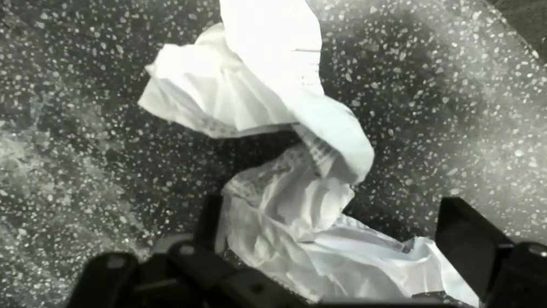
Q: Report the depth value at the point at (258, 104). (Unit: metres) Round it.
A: Around 0.14 m.
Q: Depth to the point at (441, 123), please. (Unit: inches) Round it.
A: Around 7 in.
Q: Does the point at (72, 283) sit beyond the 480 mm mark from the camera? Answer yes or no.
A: No.
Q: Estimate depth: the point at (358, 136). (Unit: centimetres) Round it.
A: Around 14 cm.
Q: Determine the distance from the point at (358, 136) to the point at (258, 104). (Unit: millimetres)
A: Around 37 mm.
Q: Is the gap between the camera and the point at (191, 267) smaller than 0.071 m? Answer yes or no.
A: No.
